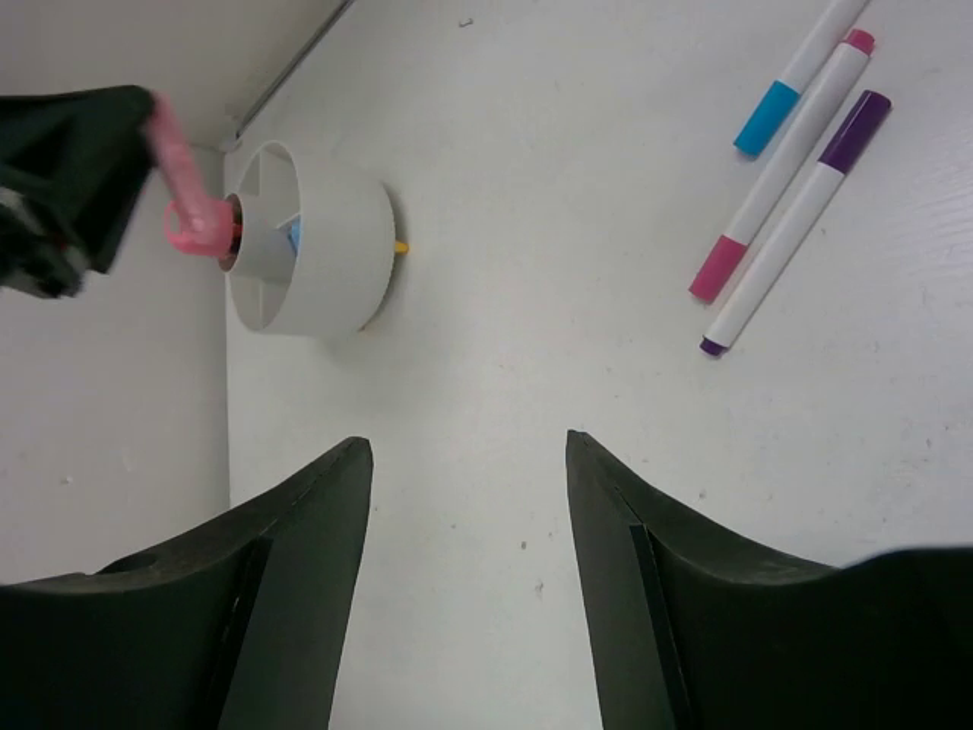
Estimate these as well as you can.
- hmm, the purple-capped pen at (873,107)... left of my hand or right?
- Right.
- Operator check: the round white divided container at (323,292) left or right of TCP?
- Left.
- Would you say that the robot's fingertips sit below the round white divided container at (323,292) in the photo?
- Yes.
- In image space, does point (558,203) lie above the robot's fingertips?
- Yes.
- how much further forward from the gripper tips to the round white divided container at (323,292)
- 257 millimetres.
